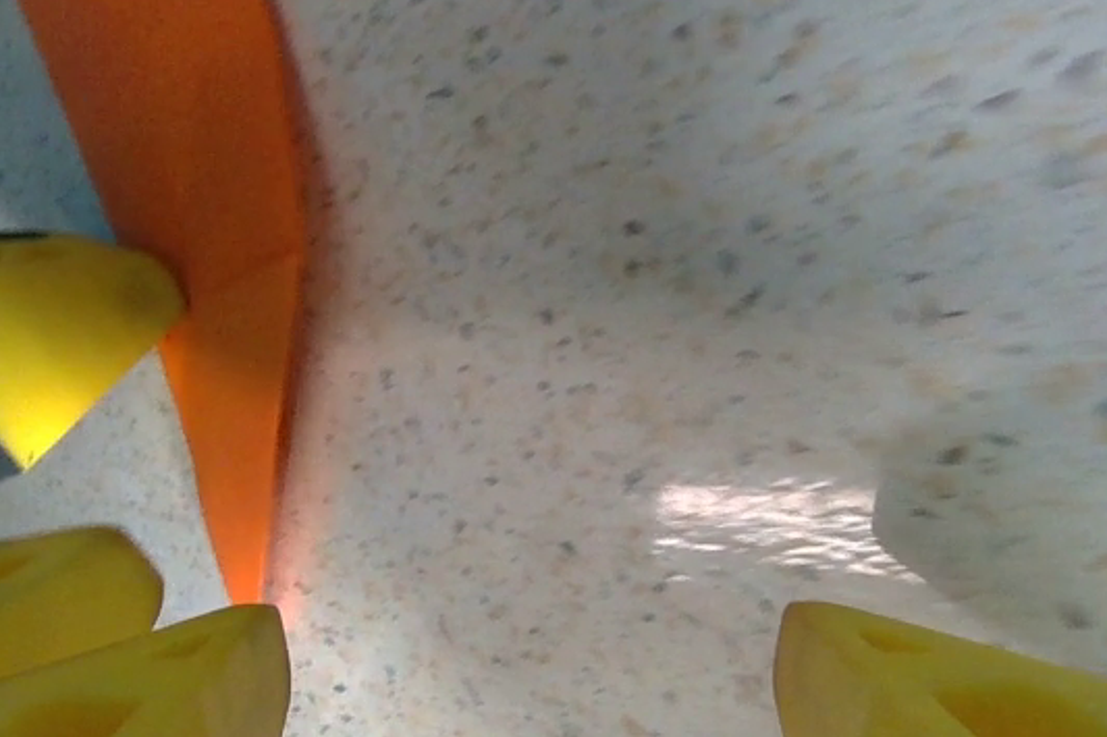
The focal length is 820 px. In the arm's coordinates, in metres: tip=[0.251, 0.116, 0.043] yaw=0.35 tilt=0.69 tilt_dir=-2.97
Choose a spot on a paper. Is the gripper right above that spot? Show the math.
Paper: pixel (185, 108)
Spot straight below the gripper: (682, 513)
Error right in the image: about -0.119 m
Error up in the image: about 0.054 m
Image right, in the arm's axes = (cos(yaw), sin(yaw)) = (cos(0.35), sin(0.35)) = (0.939, 0.343)
Image up, in the arm's axes = (-sin(yaw), cos(yaw)) = (-0.343, 0.939)
Move = error right * image right + error up * image up = -0.119 * (0.939, 0.343) + 0.054 * (-0.343, 0.939) = (-0.130, 0.010) m
Goal = tip + move = (0.251, 0.116) + (-0.130, 0.010) = (0.121, 0.126) m
Length of the move = sqrt((-0.130)^2 + 0.010^2) = 0.130 m
Lined up (within 0.02 m)? 0.130 >= 0.02, so no
